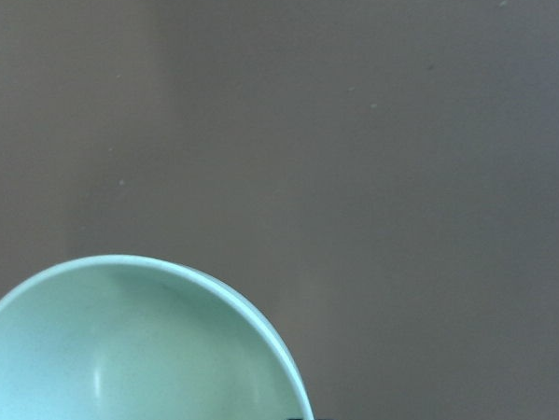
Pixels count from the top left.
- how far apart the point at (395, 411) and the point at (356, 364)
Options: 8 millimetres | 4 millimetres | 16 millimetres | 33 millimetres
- 33 millimetres
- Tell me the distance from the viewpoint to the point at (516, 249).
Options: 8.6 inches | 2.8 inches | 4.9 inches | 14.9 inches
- 8.6 inches
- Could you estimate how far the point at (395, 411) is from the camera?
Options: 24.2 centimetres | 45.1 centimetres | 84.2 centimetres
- 24.2 centimetres
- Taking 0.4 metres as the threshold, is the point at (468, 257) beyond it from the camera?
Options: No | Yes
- No
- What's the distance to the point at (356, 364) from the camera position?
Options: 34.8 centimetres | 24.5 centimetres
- 24.5 centimetres
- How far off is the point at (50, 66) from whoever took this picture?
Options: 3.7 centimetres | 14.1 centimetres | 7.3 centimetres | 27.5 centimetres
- 27.5 centimetres
